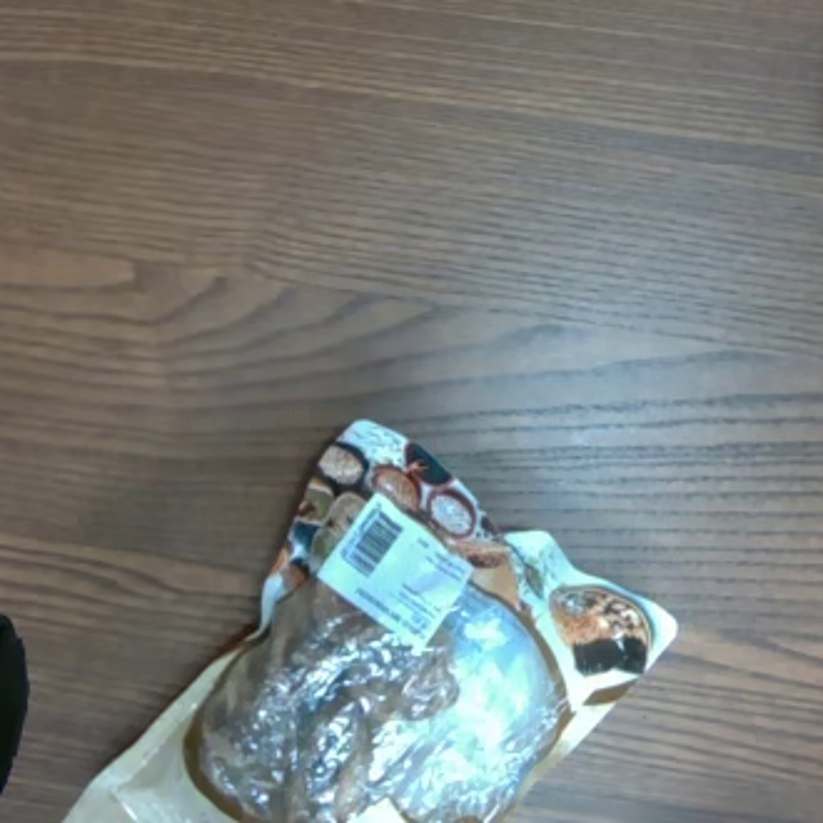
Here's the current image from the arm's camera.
The packet: how far in front of the fingers, along the direction the hand points? Use a full sentence.
The gripper's remaining advance to be level with the packet is 15.8cm.
